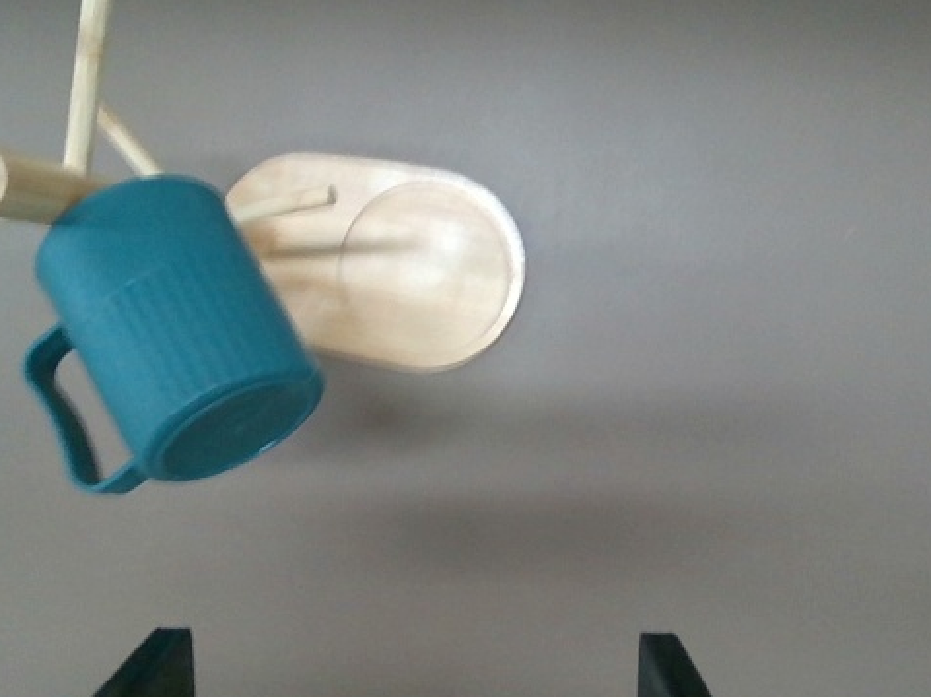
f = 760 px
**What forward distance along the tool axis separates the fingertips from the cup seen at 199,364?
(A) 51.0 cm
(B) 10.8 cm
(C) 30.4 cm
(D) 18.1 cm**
(B)

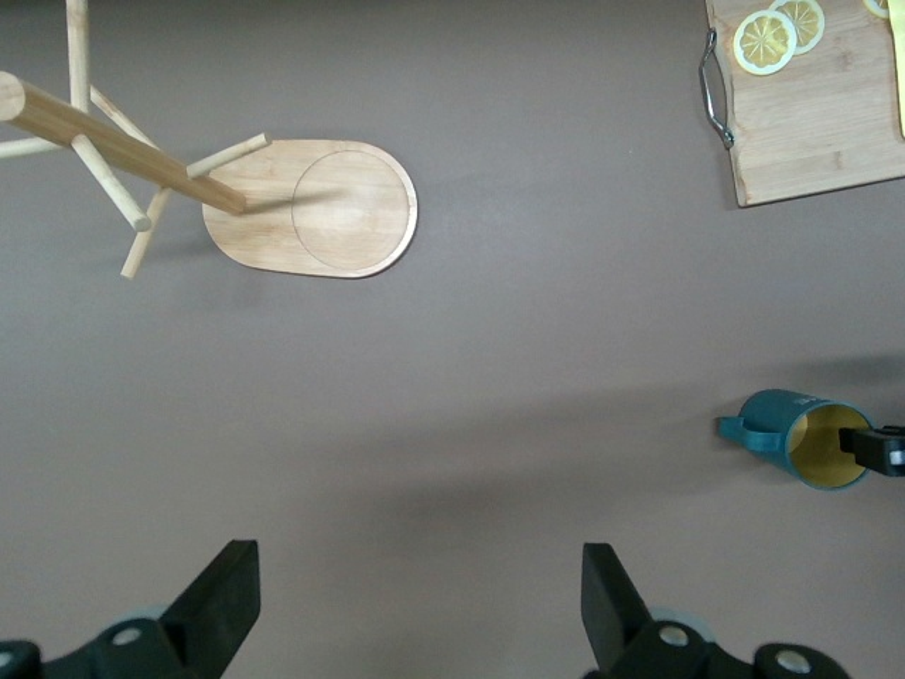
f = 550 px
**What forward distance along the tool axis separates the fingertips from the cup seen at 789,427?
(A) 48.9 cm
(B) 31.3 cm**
(B)

